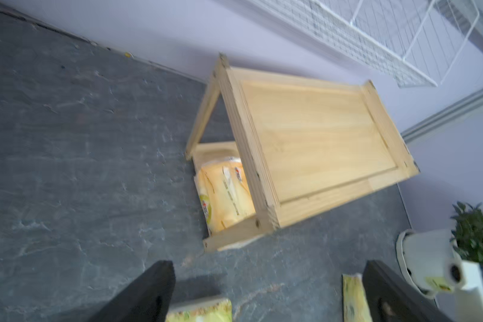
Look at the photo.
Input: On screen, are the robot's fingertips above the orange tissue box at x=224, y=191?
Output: no
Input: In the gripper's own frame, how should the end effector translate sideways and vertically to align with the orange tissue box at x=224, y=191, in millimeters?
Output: left 69 mm and down 116 mm
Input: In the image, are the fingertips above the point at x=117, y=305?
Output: yes
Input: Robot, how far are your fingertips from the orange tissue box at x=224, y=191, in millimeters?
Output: about 258 mm
